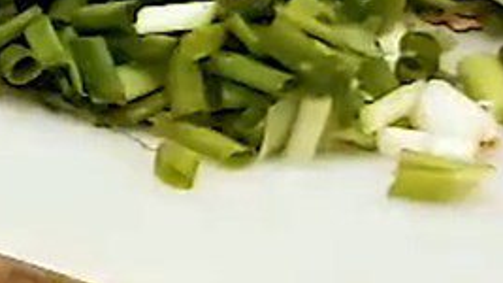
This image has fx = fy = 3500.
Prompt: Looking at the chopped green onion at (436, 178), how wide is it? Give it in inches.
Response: around 0.3 inches

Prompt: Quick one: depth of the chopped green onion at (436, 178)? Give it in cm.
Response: around 62.8 centimeters

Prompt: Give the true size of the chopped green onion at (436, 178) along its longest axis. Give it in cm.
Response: around 1.8 centimeters

